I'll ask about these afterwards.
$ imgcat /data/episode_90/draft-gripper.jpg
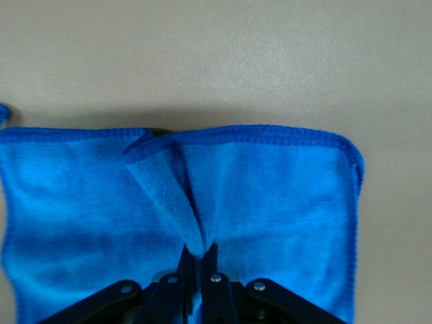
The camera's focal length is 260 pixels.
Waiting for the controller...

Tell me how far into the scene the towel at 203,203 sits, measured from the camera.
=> Estimated at 0.151 metres.
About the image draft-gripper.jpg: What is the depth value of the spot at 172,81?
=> I'd estimate 0.149 metres.
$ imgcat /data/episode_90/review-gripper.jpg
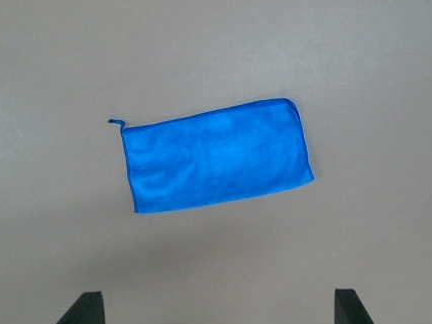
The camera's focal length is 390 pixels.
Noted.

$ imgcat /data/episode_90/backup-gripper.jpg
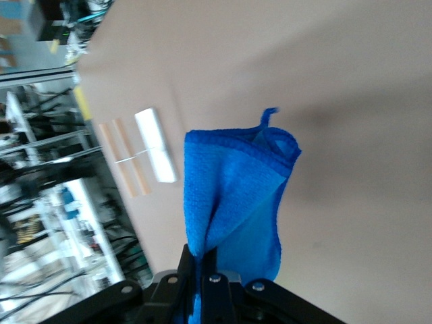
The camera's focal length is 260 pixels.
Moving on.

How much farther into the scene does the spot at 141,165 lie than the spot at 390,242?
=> It's 0.583 metres farther away.
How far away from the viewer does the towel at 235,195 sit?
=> 0.157 metres.
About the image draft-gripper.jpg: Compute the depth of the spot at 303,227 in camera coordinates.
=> Close to 0.162 metres.
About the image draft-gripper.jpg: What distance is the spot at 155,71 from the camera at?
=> Looks like 0.148 metres.
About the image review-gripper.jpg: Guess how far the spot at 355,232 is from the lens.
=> About 0.644 metres from the camera.
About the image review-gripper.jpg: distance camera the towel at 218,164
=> Estimated at 0.647 metres.
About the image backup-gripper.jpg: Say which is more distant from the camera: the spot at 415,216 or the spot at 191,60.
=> The spot at 191,60 is further.
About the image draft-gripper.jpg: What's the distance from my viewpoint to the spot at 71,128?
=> Roughly 0.155 metres.
